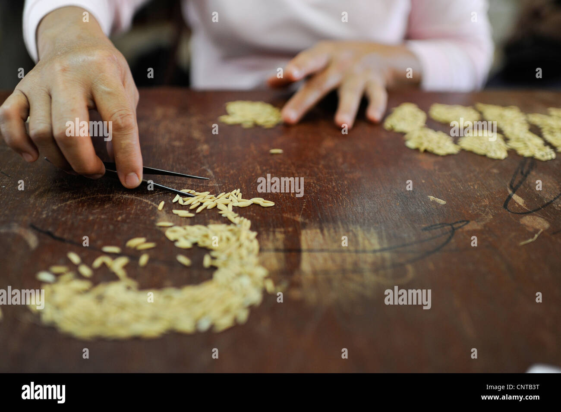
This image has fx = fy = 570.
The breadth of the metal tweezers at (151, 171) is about 0.010 metres.
